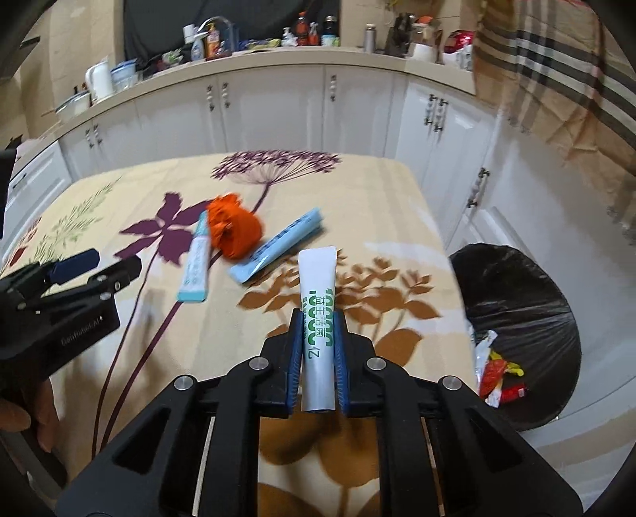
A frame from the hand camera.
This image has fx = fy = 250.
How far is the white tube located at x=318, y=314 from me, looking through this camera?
11.7 centimeters

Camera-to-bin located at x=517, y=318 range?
28.9 centimeters

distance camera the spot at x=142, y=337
13.7 centimeters

